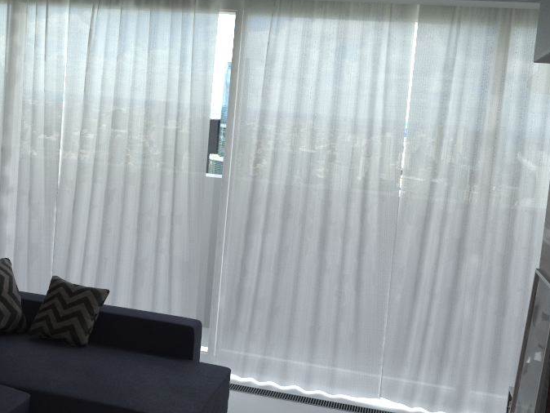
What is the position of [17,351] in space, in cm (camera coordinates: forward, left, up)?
(405, 147, -83)

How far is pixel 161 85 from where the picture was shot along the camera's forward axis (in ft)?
16.2

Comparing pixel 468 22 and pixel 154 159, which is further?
pixel 154 159

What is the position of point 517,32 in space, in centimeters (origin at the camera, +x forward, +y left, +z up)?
(445, -147, 106)

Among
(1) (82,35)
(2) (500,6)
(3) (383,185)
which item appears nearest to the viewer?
(2) (500,6)

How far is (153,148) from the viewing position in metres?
4.98

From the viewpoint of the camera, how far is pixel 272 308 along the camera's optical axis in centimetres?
484

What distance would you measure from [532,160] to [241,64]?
6.27 ft

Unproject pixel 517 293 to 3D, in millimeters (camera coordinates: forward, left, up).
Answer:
(4594, -1490, -532)

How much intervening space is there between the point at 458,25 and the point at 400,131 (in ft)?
2.38

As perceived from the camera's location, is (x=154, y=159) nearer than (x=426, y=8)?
No

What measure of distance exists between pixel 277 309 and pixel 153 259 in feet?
3.13

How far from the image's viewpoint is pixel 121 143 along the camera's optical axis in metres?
5.03

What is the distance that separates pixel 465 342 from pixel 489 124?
137 centimetres

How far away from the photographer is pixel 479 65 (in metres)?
4.49

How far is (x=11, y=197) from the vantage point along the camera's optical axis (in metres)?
5.24

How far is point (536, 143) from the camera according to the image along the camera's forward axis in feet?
14.7

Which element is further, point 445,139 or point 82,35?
point 82,35

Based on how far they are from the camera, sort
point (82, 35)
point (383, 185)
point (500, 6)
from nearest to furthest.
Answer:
point (500, 6), point (383, 185), point (82, 35)

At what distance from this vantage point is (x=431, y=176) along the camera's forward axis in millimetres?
4540

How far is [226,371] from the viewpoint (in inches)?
167

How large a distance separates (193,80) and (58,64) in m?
1.03

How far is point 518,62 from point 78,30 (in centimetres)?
293
